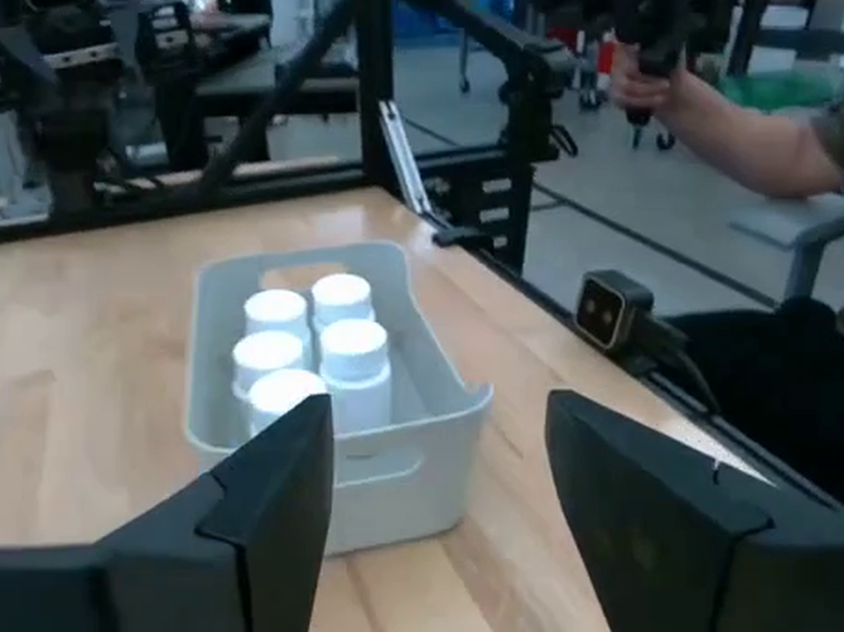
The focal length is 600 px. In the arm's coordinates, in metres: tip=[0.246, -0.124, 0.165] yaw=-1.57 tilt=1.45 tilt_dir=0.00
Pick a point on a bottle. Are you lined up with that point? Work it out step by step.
Bottle: at (279, 391)
Spot straight below the gripper: below the picture
Offset right in the picture ~ -0.059 m
Offset up in the picture ~ 0.141 m
Picture right, in the arm's axes = (cos(yaw), sin(yaw)) = (cos(-1.57), sin(-1.57)) = (0.001, -1.000)
Picture up, in the arm's axes = (-sin(yaw), cos(yaw)) = (1.000, 0.001)
Move = offset right * picture right + offset up * picture up = -0.059 * (0.001, -1.000) + 0.141 * (1.000, 0.001) = (0.141, 0.059) m
Target = tip + move = (0.246, -0.124) + (0.141, 0.059) = (0.387, -0.065) m
Distance to move = sqrt(0.141**2 + 0.059**2) = 0.153 m
Lined up (within 0.02 m)? 0.153 >= 0.02, so no
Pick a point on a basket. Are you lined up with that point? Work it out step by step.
Basket: at (402, 463)
Spot straight below the gripper: below the picture
Offset right in the picture ~ -0.002 m
Offset up in the picture ~ 0.116 m
Picture right, in the arm's axes = (cos(yaw), sin(yaw)) = (cos(-1.57), sin(-1.57)) = (0.001, -1.000)
Picture up, in the arm's axes = (-sin(yaw), cos(yaw)) = (1.000, 0.001)
Move = offset right * picture right + offset up * picture up = -0.002 * (0.001, -1.000) + 0.116 * (1.000, 0.001) = (0.116, 0.002) m
Target = tip + move = (0.246, -0.124) + (0.116, 0.002) = (0.362, -0.122) m
Distance to move = sqrt(0.116**2 + 0.002**2) = 0.116 m
Lined up (within 0.02 m)? 0.116 >= 0.02, so no
